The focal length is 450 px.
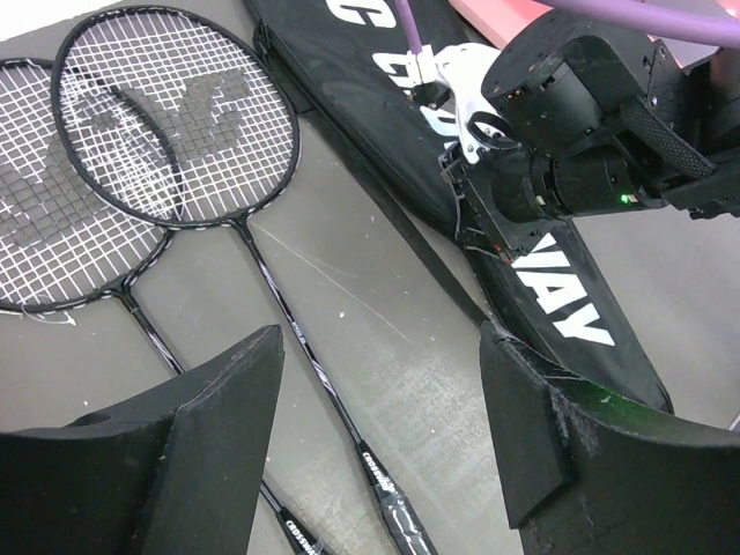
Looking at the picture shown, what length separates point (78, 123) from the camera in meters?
0.38

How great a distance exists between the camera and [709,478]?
1.80 inches

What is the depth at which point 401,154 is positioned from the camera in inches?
16.98

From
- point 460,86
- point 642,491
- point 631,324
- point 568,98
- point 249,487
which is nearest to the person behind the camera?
point 642,491

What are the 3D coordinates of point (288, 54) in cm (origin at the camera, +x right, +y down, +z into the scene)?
(-8.6, -21.9, 43.9)

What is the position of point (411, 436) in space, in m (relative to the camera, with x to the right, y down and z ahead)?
(0.029, 0.132, 0.375)

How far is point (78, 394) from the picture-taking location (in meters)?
0.33

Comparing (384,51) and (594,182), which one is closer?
(594,182)

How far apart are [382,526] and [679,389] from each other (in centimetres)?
32.4

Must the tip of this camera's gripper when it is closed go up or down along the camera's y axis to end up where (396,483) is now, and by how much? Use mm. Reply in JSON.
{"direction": "down", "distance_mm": 138}

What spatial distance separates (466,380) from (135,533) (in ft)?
1.17

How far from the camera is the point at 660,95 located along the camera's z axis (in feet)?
0.69

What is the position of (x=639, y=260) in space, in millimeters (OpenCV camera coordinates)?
(285, -19, 485)

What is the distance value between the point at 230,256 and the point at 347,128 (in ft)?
0.54

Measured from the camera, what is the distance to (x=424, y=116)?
1.447 ft

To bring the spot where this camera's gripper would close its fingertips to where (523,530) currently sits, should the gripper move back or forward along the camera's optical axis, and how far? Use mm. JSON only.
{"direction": "back", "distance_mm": 47}

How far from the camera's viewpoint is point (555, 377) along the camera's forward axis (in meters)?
0.10

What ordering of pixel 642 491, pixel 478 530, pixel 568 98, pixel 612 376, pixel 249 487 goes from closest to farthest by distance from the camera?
pixel 642 491 < pixel 249 487 < pixel 568 98 < pixel 478 530 < pixel 612 376

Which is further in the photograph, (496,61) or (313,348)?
(313,348)

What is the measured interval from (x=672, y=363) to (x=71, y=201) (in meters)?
0.58

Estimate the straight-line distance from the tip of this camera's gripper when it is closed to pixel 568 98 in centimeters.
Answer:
15.4

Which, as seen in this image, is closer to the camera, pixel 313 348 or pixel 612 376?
pixel 313 348

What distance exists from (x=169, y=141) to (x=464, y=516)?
0.41 meters

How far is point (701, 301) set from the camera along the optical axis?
48.5 centimetres

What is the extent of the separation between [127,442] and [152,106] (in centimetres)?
42.2

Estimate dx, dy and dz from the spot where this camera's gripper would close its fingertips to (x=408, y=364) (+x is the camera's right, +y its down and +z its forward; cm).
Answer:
(2.8, 5.6, 24.5)

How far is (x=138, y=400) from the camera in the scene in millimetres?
87
